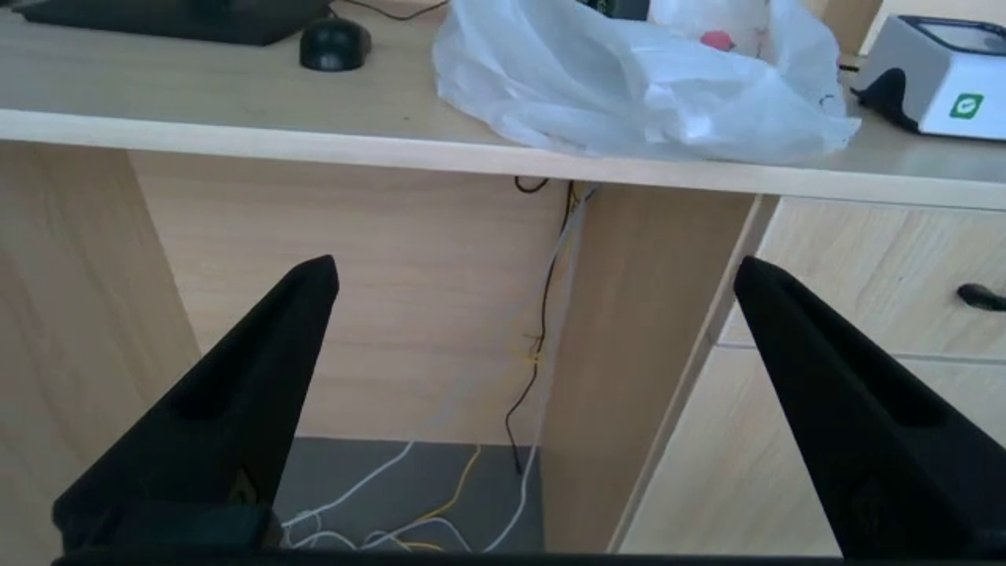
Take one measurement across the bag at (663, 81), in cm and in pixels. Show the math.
Physical size ≈ 28.5 cm
Opposite edges: (437, 81), (838, 81)
Apparent size = 838 − 437 = 401 px
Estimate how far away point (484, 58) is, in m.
0.32
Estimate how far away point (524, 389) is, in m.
1.11
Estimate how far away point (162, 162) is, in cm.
80.4
